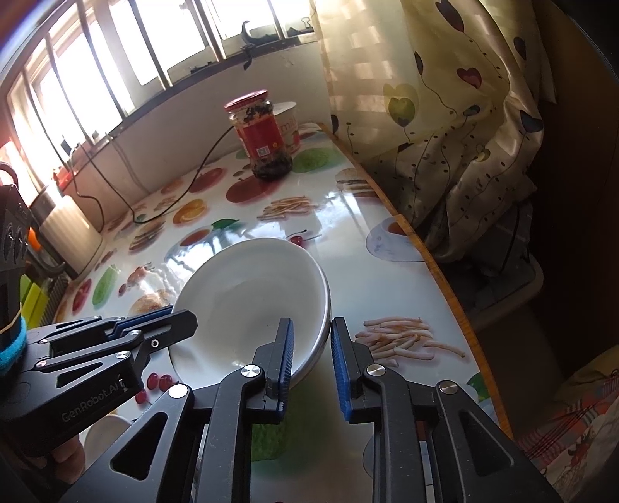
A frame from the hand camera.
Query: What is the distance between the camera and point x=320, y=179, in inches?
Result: 12.2 inches.
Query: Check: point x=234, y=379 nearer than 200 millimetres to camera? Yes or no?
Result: yes
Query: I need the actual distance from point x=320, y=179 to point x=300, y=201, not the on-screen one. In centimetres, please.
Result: It's about 5.0 centimetres.
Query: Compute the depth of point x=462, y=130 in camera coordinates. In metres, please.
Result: Approximately 0.296 metres.
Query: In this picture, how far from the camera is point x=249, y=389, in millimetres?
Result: It's about 69 millimetres away.
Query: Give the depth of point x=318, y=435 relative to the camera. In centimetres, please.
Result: It's 12.5 centimetres away.
